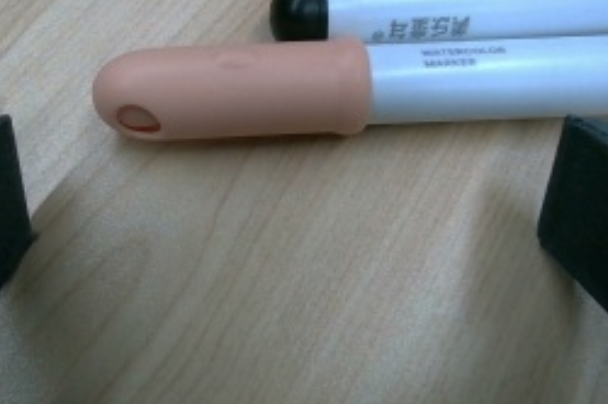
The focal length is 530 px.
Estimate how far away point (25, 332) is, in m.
0.088
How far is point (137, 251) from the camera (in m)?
0.093
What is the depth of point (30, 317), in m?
0.089
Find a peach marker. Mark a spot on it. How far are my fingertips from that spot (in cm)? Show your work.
Where the fingertips would meet: pixel (293, 181), depth ≈ 11.2 cm
Peach marker: pixel (409, 83), depth ≈ 8.9 cm
Ahead = object depth - fingertip depth = 8.9 - 11.2 = -2.3 cm
Right of the fingertips ≈ 1.8 cm
Down from the fingertips ≈ -1.8 cm
Distance = √(ahead² + right² + down²) = √((-2.3)² + 1.8² + (-1.8)²) = 3.4 cm
